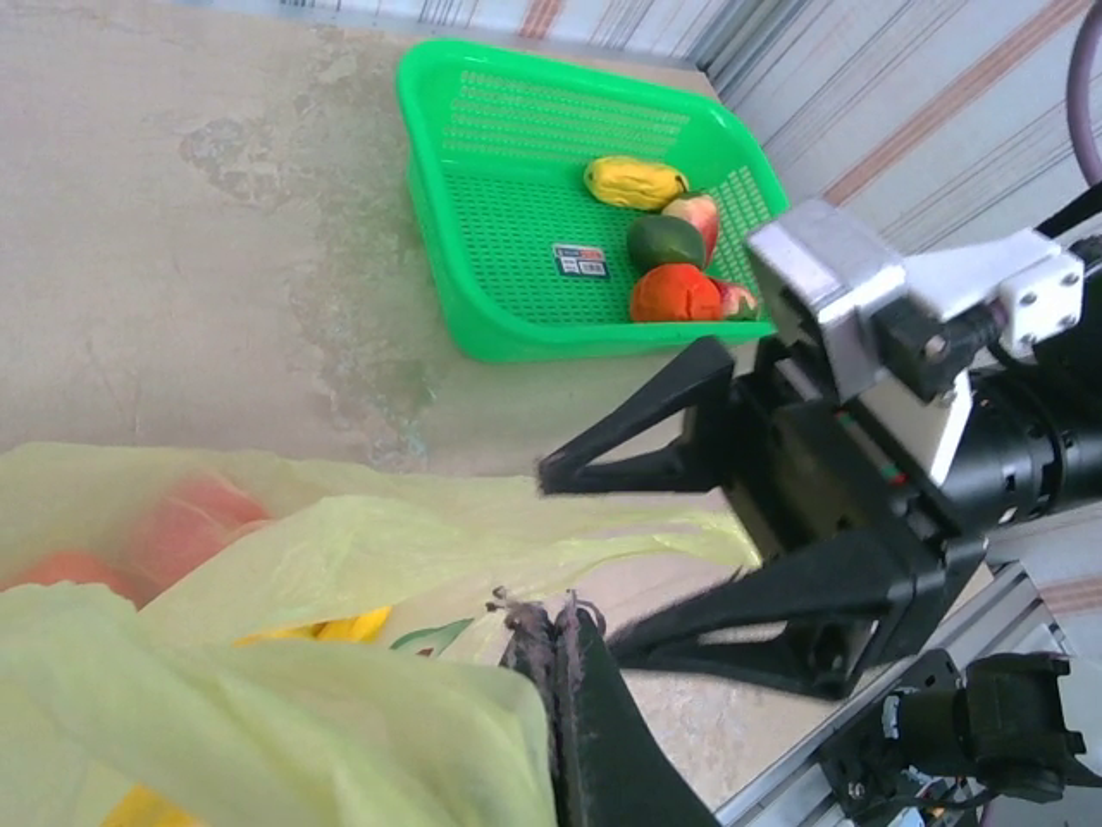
The move from the yellow fruit at x=617, y=180 to the green basket at x=507, y=128 in camera left/right, up/down and forward/back is 0.100 m left, 0.028 m up and 0.048 m back.
Looking at the image, the small printed label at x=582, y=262 is positioned relative to the green basket at x=507, y=128 in this vertical direction: down.
